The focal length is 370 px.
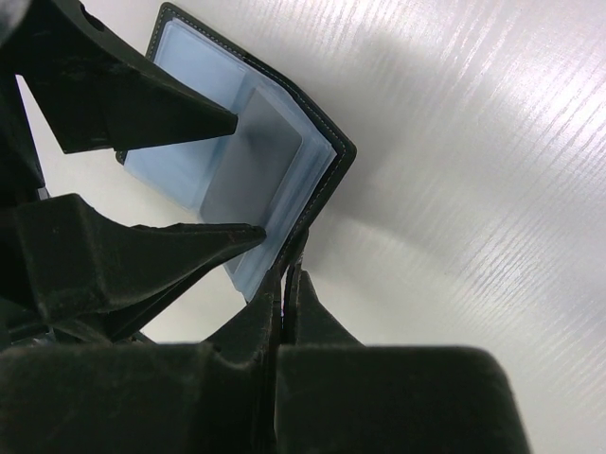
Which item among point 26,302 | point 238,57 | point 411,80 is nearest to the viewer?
point 26,302

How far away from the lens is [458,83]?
0.17 meters

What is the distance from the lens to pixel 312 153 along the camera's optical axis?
15.7cm

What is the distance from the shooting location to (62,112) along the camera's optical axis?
0.14m

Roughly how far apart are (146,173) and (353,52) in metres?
0.15

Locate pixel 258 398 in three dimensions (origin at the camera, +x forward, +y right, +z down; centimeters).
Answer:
(5.2, -0.7, 2.4)

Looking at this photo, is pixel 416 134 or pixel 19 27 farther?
pixel 416 134

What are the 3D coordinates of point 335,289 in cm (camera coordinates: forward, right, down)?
(22.4, 1.8, 3.7)

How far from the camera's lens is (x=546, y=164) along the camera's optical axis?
16.5cm

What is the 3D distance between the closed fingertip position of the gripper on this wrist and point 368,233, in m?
0.07

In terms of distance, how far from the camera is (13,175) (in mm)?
100

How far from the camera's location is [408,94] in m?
0.18

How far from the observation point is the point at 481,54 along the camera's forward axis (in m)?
0.16

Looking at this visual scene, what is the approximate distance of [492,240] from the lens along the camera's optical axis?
0.602 ft

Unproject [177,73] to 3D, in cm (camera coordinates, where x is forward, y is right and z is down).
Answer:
(20.6, -7.1, -8.7)

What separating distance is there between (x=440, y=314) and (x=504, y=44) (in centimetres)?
13.6

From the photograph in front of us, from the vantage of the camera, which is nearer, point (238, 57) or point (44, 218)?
point (44, 218)

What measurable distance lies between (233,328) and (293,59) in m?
0.15

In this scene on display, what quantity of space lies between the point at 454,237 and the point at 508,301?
0.143 ft

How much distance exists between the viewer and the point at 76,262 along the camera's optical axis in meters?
0.06

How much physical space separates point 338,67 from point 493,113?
76 mm

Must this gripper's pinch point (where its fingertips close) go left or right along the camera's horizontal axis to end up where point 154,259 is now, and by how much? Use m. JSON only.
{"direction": "left", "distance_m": 0.035}

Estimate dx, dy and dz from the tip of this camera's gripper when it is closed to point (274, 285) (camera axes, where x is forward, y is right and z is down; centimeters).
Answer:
(-2.5, -0.4, -0.1)

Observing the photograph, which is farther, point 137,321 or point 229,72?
point 229,72

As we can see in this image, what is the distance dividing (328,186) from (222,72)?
0.312 feet

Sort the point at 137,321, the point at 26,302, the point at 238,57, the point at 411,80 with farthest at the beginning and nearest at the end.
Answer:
the point at 238,57 → the point at 411,80 → the point at 137,321 → the point at 26,302

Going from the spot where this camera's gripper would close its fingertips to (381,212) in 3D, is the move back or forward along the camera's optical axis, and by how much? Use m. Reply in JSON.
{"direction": "forward", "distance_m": 0.050}
